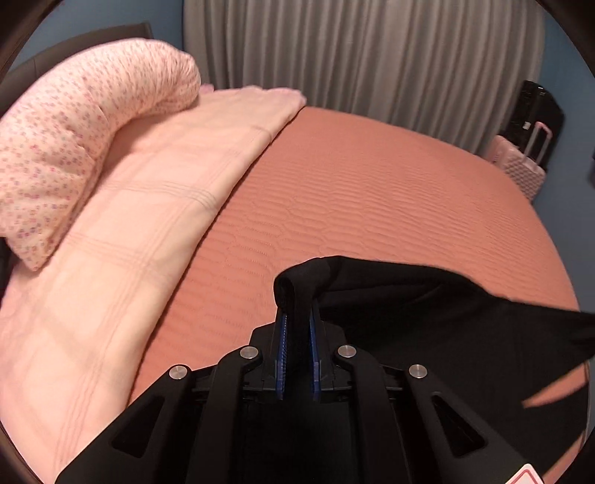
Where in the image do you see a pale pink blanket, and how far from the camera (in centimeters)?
(130, 223), 28.8 centimeters

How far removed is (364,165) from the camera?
1.791ft

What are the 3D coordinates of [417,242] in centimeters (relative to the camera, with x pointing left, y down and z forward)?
(-21.6, -1.2, 37.9)

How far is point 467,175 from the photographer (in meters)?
0.64

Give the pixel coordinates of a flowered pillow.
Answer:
[74,142]

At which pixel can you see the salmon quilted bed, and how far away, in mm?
[371,193], 461 mm

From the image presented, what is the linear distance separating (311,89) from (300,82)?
0.09 m

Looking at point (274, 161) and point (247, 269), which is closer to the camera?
point (247, 269)

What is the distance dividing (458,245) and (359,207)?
225mm

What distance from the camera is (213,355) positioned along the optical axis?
0.23 m

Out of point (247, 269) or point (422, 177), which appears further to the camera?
point (422, 177)

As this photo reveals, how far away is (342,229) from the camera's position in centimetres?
38.1

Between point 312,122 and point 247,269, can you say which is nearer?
point 247,269

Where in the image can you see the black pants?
[427,316]

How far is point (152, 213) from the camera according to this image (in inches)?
12.08

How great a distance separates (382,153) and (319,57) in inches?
39.53

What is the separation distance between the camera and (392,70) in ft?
3.16

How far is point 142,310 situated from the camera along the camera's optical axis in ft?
0.73

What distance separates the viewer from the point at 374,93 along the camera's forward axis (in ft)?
3.66

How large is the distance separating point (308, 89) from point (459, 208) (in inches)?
49.52

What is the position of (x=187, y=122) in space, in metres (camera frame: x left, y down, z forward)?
(0.324, -0.369, 0.535)
